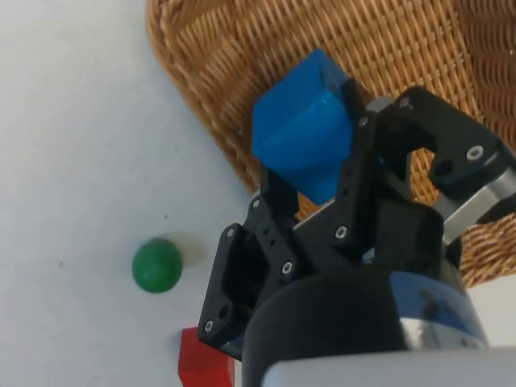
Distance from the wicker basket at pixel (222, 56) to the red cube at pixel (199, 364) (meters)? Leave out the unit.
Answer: 0.307
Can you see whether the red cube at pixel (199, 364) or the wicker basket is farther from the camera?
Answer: red cube
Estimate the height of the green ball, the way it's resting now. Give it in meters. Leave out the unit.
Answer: 0.042
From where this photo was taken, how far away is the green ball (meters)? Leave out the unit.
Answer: 0.403
